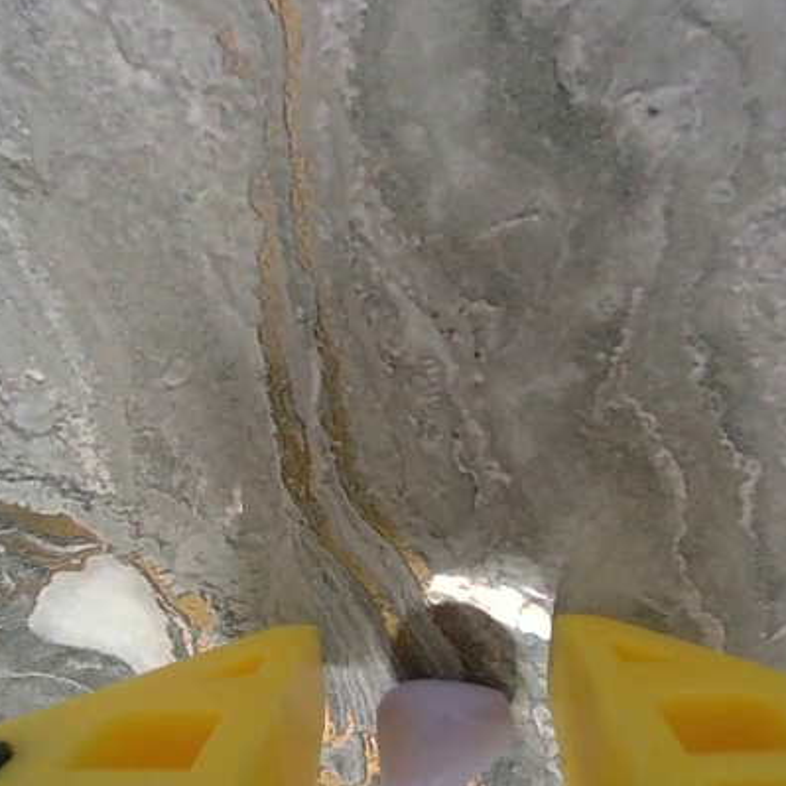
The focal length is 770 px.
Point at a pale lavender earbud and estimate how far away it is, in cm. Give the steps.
Position in the image: (442, 731)
Edge pixels: (381, 757), (497, 757)
Apparent size = 497 - 381 = 116 px
Actual size: about 1.4 cm
Distance from the camera = focal length * actual size / apparent size = 770 * 1.4 / 116 = 9.3 cm
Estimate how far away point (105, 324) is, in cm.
8.7
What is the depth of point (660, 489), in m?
0.085
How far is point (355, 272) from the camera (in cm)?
8.1
